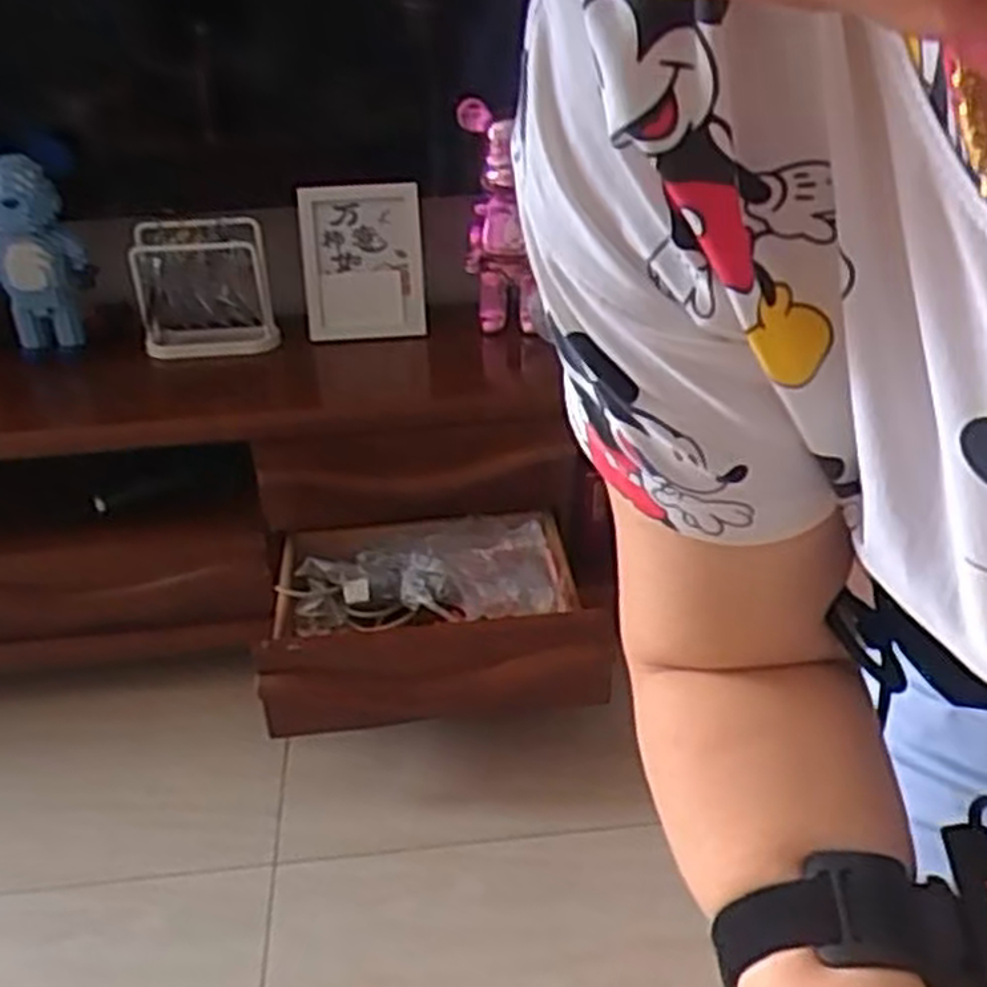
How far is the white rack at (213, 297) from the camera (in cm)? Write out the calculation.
Endpoints: (133, 287), (270, 287)
Physical size ≈ 20.5 cm
Apparent size = 270 - 133 = 137 px
Focal length ≈ 1000 px
Depth = focal length × physical size / apparent size = 1000 × 20.5 / 137 = 149.6 cm
